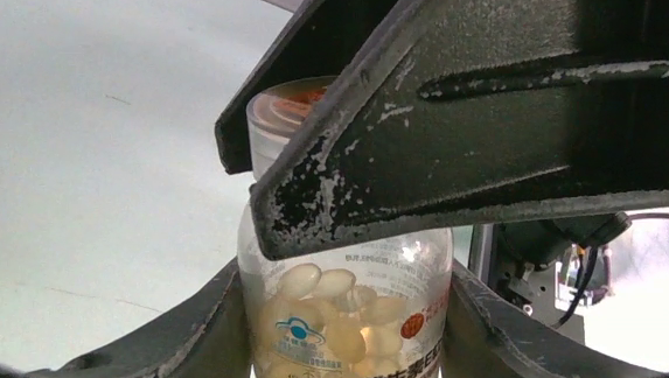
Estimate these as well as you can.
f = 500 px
Estimate the true distance between the point at x=21, y=111 and the point at x=548, y=223. In centimetres, please. -> About 50.5 cm
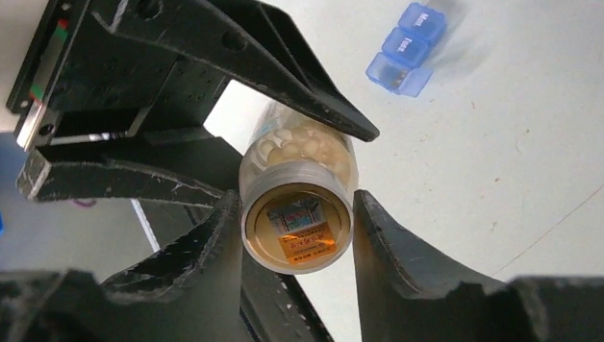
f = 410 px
Estimate the true distance between the point at x=496, y=222 and the point at x=172, y=272. In centimetres, please. -> About 33.9 cm
